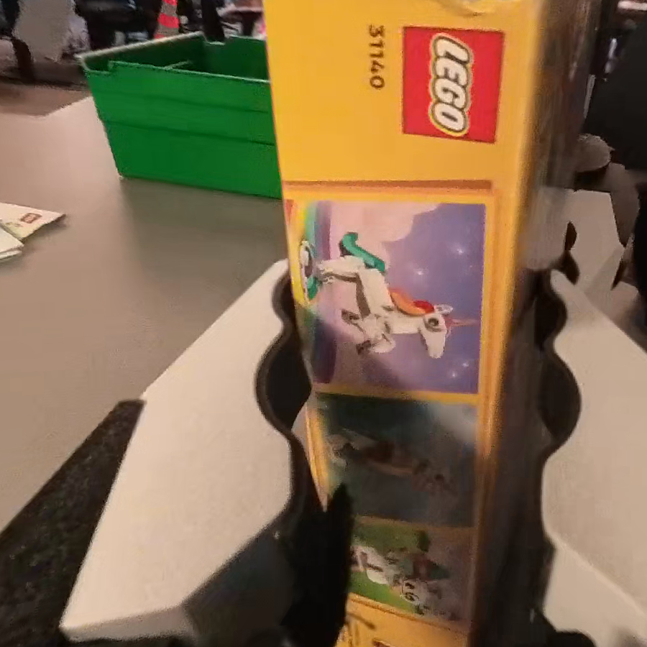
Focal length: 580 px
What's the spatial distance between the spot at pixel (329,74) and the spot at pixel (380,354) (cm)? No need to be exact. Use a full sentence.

The segment joining the spot at pixel (329,74) and the spot at pixel (380,354) has a length of 5 centimetres.

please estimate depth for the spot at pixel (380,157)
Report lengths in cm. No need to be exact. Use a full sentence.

From the lens, the spot at pixel (380,157) is about 9 centimetres away.

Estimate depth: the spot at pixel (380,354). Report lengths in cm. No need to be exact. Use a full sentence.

The spot at pixel (380,354) is at a depth of 11 centimetres.

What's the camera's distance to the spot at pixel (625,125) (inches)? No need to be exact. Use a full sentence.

Seen from the camera, the spot at pixel (625,125) lies at a depth of 41 inches.

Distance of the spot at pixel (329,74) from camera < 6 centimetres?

no

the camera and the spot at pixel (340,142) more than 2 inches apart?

yes

